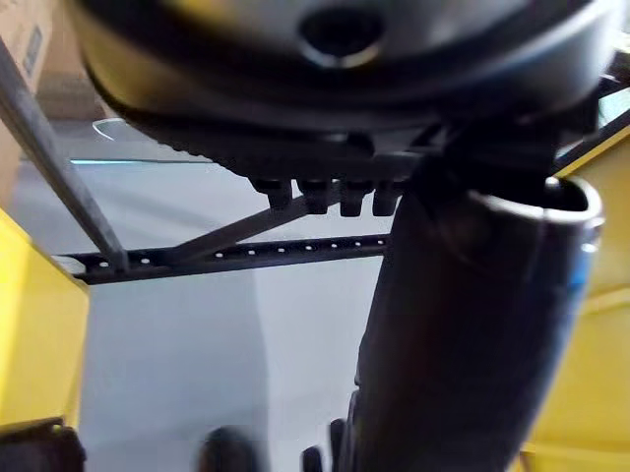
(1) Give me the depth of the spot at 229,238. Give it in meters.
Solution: Approximately 0.481 m.
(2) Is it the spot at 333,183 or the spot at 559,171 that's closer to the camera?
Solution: The spot at 333,183.
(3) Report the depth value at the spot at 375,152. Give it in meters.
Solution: Approximately 0.060 m.
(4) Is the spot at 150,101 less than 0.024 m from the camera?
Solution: No.
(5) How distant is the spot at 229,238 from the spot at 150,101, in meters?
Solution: Approximately 0.452 m.
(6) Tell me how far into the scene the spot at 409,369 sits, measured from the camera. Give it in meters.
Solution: Approximately 0.057 m.
